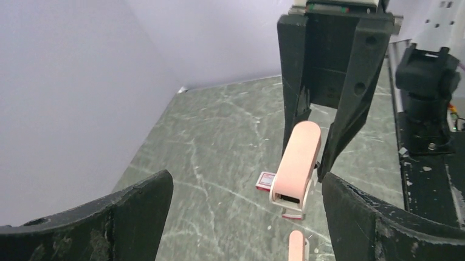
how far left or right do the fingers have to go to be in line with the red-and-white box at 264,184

0.018 m to the right, roughly.

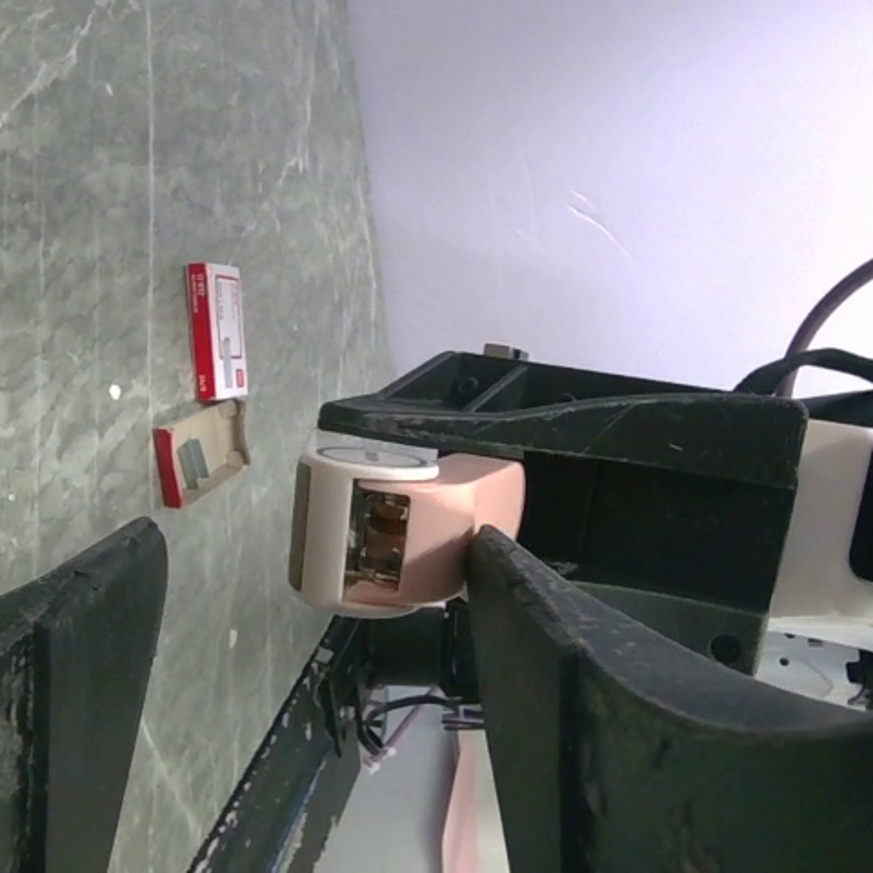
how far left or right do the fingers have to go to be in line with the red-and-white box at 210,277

0.063 m to the left, roughly.

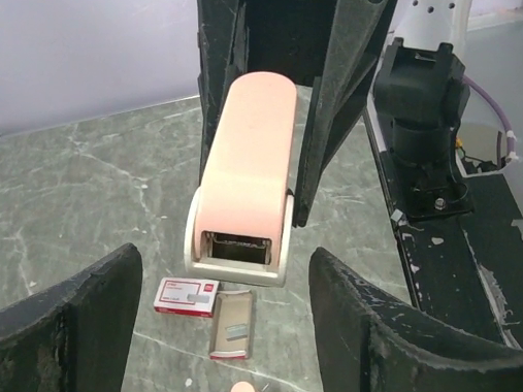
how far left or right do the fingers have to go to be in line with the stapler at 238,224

0.005 m to the right, roughly.

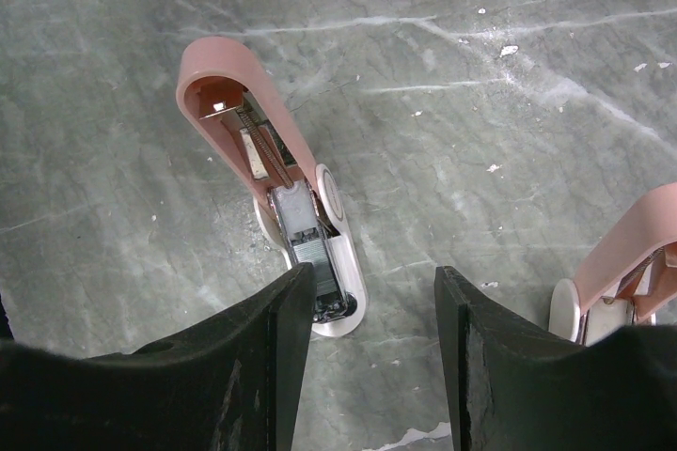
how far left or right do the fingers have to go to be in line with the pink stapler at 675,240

0.072 m to the right, roughly.

